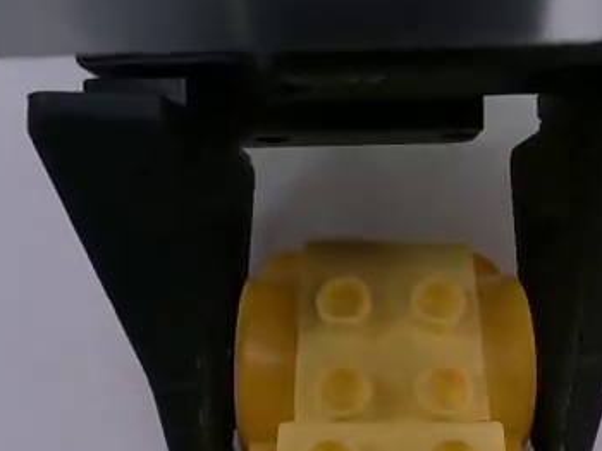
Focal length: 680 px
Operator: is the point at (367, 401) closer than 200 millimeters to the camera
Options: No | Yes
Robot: Yes
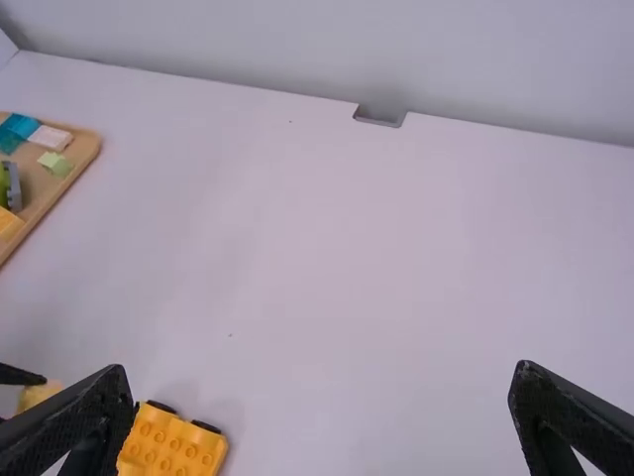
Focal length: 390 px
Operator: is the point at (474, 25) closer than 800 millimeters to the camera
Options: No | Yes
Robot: Yes
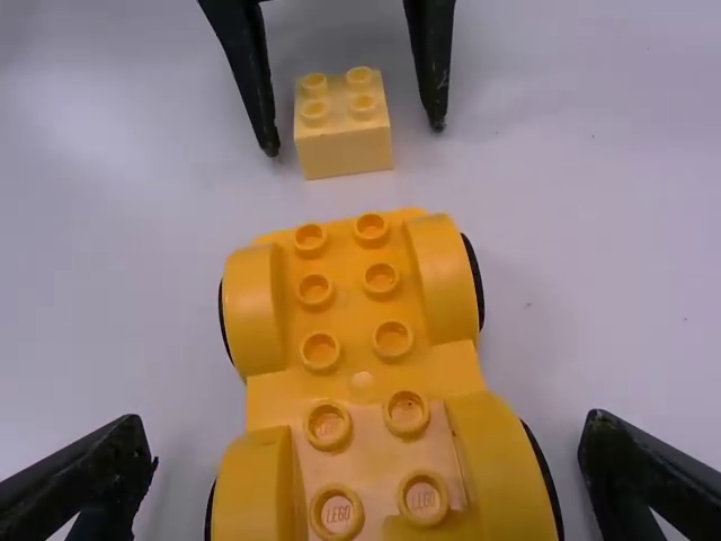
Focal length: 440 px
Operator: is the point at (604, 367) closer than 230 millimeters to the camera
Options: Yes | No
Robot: Yes
